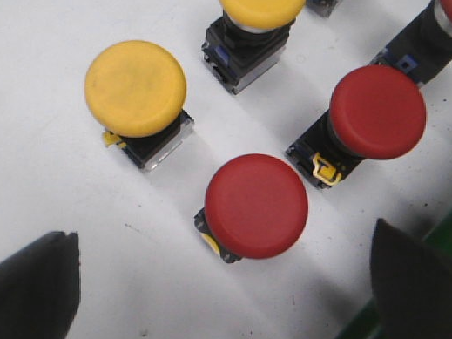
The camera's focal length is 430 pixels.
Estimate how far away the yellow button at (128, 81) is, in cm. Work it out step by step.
Actual size ≈ 3.7 cm
Opposite edges: (101, 53), (170, 123)
Size in pixels = √((170 − 101)² + (123 − 53)²) = 98 px
Depth = focal length × actual size ÷ size in pixels = 430 × 3.7 ÷ 98 = 16.2 cm
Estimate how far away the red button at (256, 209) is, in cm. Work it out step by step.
Actual size ≈ 3.8 cm
Opposite edges: (256, 154), (256, 258)
Size in pixels = 258 − 154 = 104 px
Depth = focal length × actual size ÷ size in pixels = 430 × 3.8 ÷ 104 = 15.7 cm
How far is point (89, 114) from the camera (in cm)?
23.1
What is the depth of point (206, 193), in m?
0.158
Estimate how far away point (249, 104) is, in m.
0.240
